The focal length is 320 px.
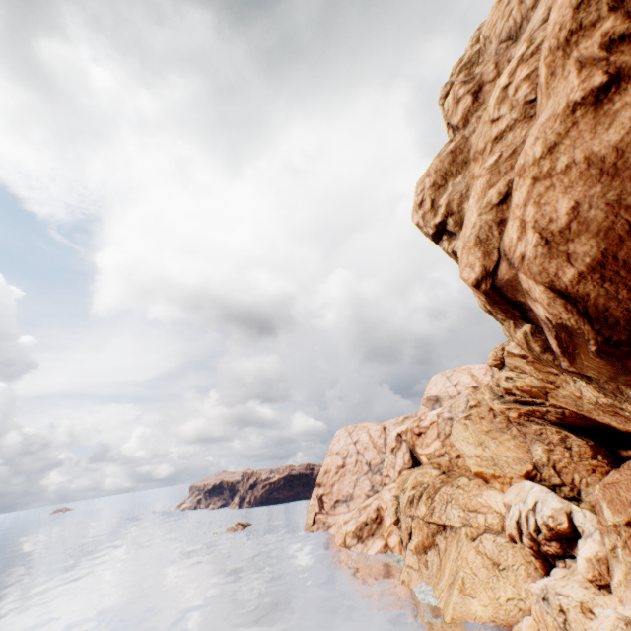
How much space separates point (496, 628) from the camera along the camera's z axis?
36.6 m

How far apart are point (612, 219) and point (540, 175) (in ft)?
4.18

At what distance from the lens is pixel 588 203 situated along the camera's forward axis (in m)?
4.39

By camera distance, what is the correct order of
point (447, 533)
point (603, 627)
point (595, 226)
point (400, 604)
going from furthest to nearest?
point (447, 533), point (400, 604), point (603, 627), point (595, 226)

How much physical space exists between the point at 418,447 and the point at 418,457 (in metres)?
2.52

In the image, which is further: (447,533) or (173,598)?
(173,598)

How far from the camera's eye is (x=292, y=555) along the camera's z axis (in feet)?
236

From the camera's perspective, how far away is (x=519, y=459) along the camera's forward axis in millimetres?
45812

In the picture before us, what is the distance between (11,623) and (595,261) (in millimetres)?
96962

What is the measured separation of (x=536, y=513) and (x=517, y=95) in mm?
48437

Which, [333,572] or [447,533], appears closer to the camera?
[447,533]

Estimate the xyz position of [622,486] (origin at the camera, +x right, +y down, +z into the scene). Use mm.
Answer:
(29431, 16393, 30234)

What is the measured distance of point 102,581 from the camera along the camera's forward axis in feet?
240

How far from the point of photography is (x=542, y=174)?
493 cm

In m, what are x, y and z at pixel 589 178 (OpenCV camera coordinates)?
(3.80, -1.90, 4.38)

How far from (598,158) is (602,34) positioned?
64.1 inches

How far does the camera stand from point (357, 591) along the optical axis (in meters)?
50.6

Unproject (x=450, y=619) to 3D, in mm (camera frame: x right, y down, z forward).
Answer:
(16756, 37870, 39281)

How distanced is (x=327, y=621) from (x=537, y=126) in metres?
58.7

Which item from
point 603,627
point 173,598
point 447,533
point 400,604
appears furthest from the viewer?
point 173,598

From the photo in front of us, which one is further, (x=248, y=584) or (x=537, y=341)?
(x=248, y=584)

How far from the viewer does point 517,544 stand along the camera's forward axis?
142ft

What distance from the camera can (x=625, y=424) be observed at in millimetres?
30391
